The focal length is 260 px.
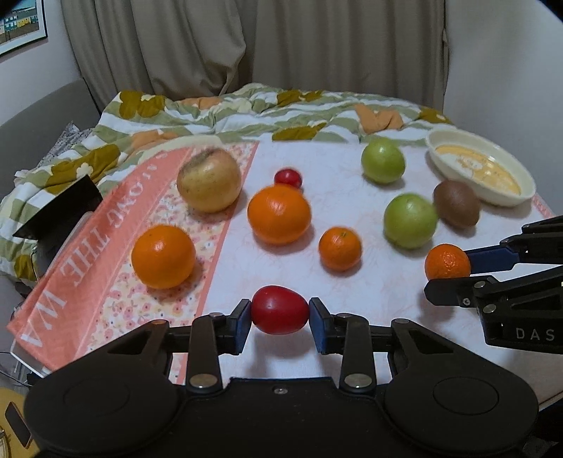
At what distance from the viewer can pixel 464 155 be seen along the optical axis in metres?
0.354

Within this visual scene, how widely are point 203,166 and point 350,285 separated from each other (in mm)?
182

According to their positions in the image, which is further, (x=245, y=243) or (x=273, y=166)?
(x=273, y=166)

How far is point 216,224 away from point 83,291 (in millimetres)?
166

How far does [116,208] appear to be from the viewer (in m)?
0.301

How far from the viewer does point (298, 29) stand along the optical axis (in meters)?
1.047

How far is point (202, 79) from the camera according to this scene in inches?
46.94

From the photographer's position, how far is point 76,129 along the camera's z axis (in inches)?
40.51

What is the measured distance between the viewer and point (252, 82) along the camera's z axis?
127.6cm

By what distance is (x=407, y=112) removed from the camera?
92.5cm

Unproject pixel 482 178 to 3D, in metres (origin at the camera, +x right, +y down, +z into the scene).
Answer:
(0.308, -0.103, 0.307)

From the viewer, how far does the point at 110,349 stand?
0.237 feet

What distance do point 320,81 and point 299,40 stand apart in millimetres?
279

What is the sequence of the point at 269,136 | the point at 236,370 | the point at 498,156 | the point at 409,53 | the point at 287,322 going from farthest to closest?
the point at 409,53, the point at 269,136, the point at 498,156, the point at 236,370, the point at 287,322

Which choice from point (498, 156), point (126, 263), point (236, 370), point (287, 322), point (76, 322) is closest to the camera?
point (287, 322)

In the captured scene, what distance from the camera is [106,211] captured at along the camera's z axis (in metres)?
0.278

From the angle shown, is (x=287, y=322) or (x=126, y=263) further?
(x=126, y=263)

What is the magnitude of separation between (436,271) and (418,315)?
0.049 m

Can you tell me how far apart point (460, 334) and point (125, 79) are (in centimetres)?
180.0

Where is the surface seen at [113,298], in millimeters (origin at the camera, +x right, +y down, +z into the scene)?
(-164, 52, 216)

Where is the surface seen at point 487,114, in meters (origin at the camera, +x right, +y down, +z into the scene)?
(0.902, -0.572, 0.777)

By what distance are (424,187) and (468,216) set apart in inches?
3.46

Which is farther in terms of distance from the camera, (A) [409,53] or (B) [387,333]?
(A) [409,53]
